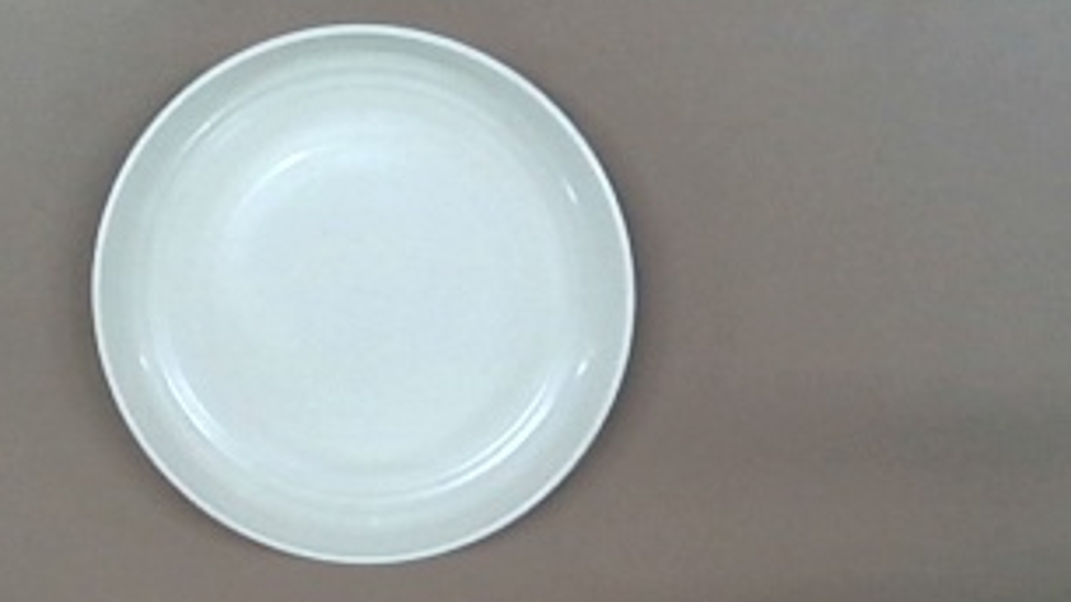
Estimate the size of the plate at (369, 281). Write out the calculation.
Real span ≈ 19.9 cm
Opposite edges: (364, 26), (364, 561)
Apparent span = 561 − 26 = 535 px
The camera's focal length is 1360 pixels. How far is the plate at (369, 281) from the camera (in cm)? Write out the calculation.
Depth = focal length × real span / apparent span = 1360 × 19.9 / 535 = 50.6 cm
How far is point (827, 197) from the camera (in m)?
0.511
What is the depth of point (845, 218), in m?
0.513
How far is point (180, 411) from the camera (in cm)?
51.6
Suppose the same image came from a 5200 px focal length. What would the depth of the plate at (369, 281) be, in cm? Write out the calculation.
Depth = focal length × real span / apparent span = 5200 × 19.9 / 535 = 193.4 cm
